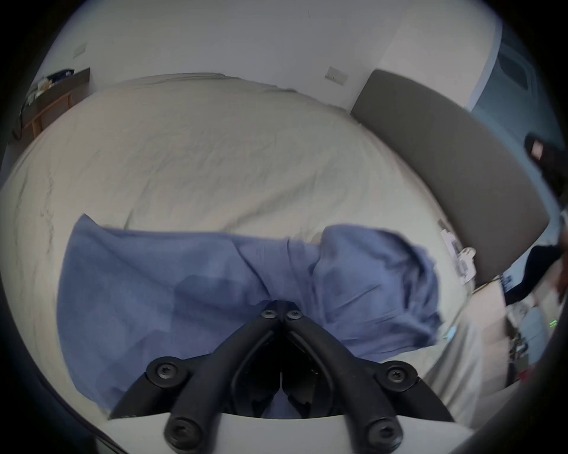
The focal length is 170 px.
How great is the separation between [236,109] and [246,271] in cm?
44.9

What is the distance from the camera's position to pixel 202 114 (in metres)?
0.310

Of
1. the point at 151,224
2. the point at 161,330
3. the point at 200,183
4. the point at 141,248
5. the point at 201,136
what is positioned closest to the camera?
the point at 161,330

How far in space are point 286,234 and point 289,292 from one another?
0.072 meters

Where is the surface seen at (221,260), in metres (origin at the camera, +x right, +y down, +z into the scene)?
(-0.054, 0.028, 0.136)

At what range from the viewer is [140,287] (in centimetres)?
10.2

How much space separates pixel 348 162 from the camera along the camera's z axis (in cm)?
38.5

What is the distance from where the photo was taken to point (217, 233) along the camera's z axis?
0.518 ft

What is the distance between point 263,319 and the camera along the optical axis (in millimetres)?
82

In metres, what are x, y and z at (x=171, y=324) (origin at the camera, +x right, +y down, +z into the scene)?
(-0.088, 0.075, 0.097)

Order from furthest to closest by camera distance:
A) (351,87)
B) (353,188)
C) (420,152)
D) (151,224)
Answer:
(351,87) > (420,152) > (353,188) > (151,224)

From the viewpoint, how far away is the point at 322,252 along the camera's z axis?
0.170m

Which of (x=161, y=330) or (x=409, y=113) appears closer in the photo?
(x=161, y=330)

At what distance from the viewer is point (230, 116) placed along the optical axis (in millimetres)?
336

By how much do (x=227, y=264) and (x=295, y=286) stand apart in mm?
63

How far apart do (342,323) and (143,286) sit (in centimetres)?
18.3

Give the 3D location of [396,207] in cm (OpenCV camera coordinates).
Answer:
(27.4, -5.2, 35.2)

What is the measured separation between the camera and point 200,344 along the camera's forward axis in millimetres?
98

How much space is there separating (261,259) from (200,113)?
389mm

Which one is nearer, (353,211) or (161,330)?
(161,330)

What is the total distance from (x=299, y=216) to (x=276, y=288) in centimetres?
10.5

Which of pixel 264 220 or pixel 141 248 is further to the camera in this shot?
pixel 264 220

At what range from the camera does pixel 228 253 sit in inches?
5.60
